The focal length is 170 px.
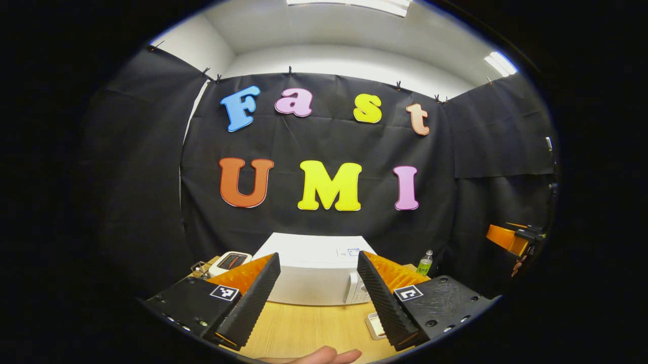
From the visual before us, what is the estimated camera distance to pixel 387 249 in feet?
2.712

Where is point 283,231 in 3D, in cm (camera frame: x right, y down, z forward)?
(-20.7, 27.7, 79.6)

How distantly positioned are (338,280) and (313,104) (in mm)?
950

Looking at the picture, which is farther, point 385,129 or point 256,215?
point 385,129

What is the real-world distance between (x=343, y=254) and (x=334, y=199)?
0.397 metres

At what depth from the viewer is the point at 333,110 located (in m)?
0.842

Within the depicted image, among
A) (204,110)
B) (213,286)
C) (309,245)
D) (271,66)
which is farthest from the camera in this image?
(271,66)

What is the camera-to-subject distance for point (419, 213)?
2.795ft

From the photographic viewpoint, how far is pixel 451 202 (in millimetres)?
833

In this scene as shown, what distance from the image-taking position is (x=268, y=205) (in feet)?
2.596

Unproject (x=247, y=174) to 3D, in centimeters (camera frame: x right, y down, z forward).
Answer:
(-39.3, -6.2, 77.6)

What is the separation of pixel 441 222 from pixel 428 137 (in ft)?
2.127

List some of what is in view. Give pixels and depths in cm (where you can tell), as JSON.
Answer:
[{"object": "wooden table", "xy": [309, 331]}, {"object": "green bottle", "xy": [425, 263], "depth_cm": 49.9}, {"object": "small white appliance", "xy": [230, 262], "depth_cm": 45.3}, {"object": "tray", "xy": [374, 326]}, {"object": "white microwave oven", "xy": [316, 270], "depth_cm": 39.1}]

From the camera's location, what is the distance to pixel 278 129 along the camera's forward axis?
805 millimetres

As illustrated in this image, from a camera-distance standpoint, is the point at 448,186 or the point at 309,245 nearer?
the point at 309,245

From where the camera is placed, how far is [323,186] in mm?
830

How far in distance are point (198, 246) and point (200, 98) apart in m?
1.043

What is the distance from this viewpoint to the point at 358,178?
0.853 metres
